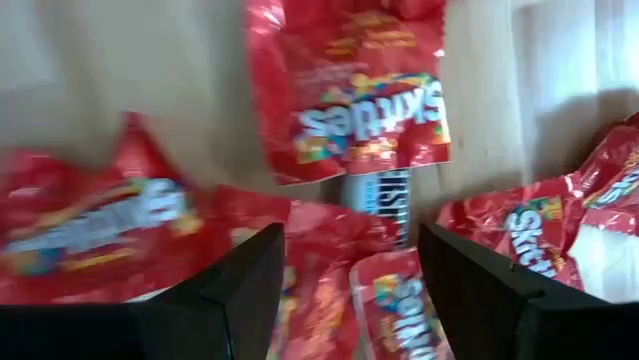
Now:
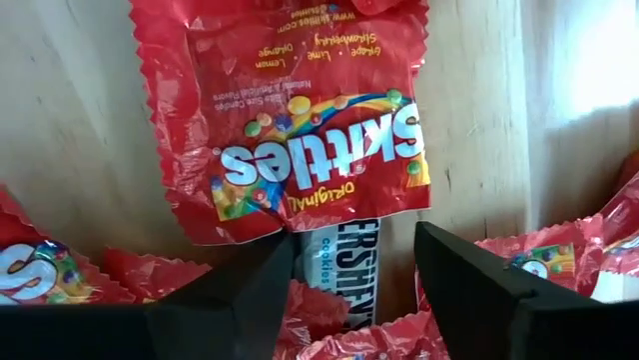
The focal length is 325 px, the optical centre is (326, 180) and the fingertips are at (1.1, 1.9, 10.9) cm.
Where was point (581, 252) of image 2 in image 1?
[566, 203]
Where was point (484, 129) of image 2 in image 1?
[487, 104]
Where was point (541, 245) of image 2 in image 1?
[535, 196]
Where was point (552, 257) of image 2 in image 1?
[544, 207]
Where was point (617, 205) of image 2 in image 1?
[591, 164]
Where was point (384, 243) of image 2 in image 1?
[415, 188]
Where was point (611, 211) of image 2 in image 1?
[587, 169]
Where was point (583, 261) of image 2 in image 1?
[568, 211]
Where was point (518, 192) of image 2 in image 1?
[514, 153]
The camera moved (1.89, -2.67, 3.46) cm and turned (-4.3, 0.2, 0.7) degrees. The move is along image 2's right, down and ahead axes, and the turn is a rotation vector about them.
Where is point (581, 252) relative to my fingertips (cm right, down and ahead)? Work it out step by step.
In image 1: (566, 203)
Lens distortion: small
Without the rotation = (566, 203) rotated by (4.3, -0.2, -0.7) degrees = (564, 176)
Parallax in y = 176 - 252 = -76 px
Pixels from centre = 176 - 180 = -4 px
Depth = (focal length * move down - pixels from centre * move ahead) / parallax = (325 * (-2.67) - (-4) * 3.46) / (-76) = (-867.75 - (-13.84)) / (-76) = -853.91 / (-76) = 11.2 cm
Right of the camera = (x - centre x) * depth / focal length = (581 - 326) * 11.2 / 325 = 8.8 cm
Down from the camera = (y - centre y) * depth / focal length = (252 - 180) * 11.2 / 325 = 2.5 cm
From the fingertips = (right, down, depth) - fingertips = (8.8, 2.5, 11.2) - (1.1, 1.9, 10.9) = (7.7, 0.6, 0.3) cm
Is that point where the fingertips would close? no
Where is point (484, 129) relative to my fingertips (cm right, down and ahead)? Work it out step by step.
In image 1: (487, 104)
Lens distortion: small
Without the rotation = (487, 104) rotated by (4.3, -0.2, -0.7) degrees = (488, 76)
Parallax in y = 76 - 129 = -53 px
Pixels from centre = 76 - 180 = -104 px
Depth = (focal length * move down - pixels from centre * move ahead) / parallax = (325 * (-2.67) - (-104) * 3.46) / (-53) = (-867.75 - (-359.84)) / (-53) = -507.91 / (-53) = 9.6 cm
Right of the camera = (x - centre x) * depth / focal length = (484 - 326) * 9.6 / 325 = 4.7 cm
Down from the camera = (y - centre y) * depth / focal length = (129 - 180) * 9.6 / 325 = -1.5 cm
From the fingertips = (right, down, depth) - fingertips = (4.7, -1.5, 9.6) - (1.1, 1.9, 10.9) = (3.6, -3.4, -1.3) cm
Is that point where the fingertips would close? no
